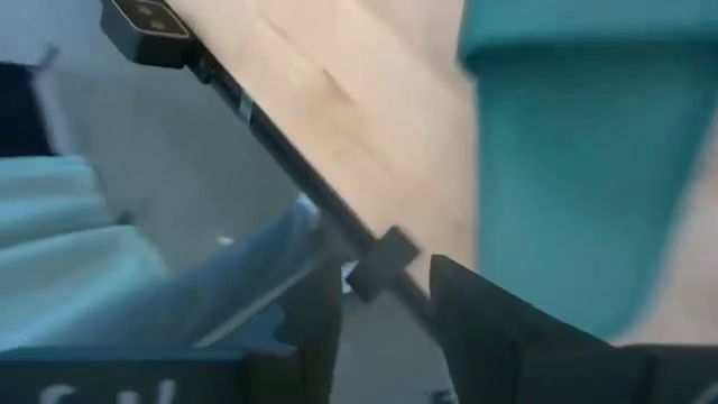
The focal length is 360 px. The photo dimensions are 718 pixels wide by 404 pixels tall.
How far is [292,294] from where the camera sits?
0.254 ft

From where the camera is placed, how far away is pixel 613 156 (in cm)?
18.3

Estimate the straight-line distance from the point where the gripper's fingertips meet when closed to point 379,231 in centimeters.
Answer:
14.9

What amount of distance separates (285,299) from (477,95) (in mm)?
177

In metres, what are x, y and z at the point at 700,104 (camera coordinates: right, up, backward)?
(0.154, 0.044, -0.162)

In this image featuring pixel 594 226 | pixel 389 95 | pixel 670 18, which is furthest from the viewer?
pixel 389 95

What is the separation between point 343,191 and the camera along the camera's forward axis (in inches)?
10.42

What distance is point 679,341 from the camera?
187 mm

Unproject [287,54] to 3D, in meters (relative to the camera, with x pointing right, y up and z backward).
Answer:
(-0.050, 0.108, -0.262)

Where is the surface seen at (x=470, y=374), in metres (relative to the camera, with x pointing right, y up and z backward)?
(0.025, -0.037, -0.079)

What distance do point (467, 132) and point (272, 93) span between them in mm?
149

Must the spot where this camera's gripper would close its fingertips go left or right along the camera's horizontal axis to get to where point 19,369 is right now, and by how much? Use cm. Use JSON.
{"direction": "left", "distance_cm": 4.2}

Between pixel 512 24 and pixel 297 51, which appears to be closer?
pixel 512 24

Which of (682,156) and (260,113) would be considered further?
(260,113)

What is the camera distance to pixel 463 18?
0.200 m

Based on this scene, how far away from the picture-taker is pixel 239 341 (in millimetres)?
57

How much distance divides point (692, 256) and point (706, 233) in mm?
12

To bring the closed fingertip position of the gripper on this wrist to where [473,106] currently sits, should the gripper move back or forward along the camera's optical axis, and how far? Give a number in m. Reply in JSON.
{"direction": "forward", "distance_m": 0.101}

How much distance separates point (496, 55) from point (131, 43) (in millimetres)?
252

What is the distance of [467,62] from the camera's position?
20.5 cm

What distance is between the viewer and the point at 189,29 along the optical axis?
30.1cm

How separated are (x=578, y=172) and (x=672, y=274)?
6.8 centimetres

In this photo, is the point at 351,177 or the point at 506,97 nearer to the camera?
the point at 506,97

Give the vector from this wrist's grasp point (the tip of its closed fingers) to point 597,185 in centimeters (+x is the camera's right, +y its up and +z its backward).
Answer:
(11.5, 2.8, -7.9)

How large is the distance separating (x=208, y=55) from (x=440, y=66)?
19.5cm

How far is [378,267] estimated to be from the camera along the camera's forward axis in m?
0.255

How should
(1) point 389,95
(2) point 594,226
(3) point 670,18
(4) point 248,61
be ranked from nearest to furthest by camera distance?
(3) point 670,18 < (2) point 594,226 < (1) point 389,95 < (4) point 248,61
